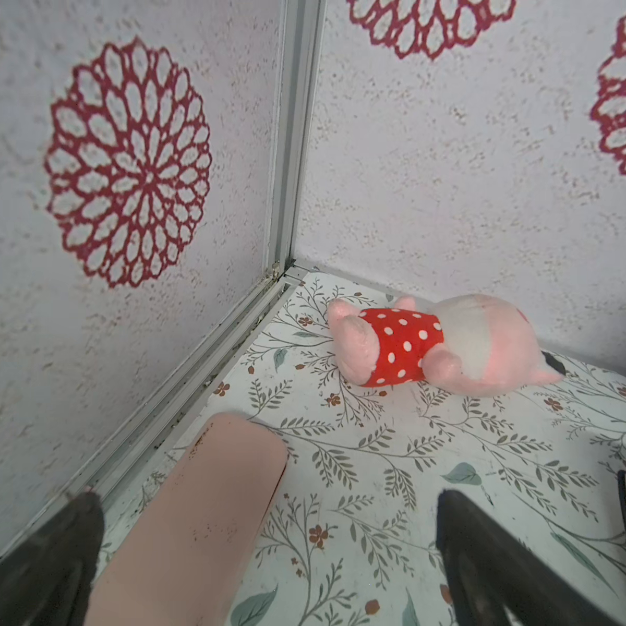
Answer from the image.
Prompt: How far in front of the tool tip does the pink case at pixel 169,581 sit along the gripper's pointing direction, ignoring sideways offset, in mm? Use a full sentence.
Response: The remaining forward travel before the fingers are even with the pink case at pixel 169,581 is 51 millimeters.

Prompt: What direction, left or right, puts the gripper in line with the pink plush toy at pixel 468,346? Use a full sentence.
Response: To line up with the pink plush toy at pixel 468,346, the gripper must shift right.

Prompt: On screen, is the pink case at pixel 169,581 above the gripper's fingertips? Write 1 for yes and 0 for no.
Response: 0.

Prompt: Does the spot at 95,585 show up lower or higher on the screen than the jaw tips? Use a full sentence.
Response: In the photo, the spot at 95,585 appears lower than the jaw tips.

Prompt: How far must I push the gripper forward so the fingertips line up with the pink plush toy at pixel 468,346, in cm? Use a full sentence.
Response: The forward distance from the fingertips along the gripper's axis to the pink plush toy at pixel 468,346 is 19.1 centimeters.

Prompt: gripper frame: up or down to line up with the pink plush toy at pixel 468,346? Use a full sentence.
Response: For pointing at the pink plush toy at pixel 468,346, the required vertical shift in gripper coordinates is down.

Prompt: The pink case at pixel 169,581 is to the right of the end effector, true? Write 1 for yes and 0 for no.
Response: 0

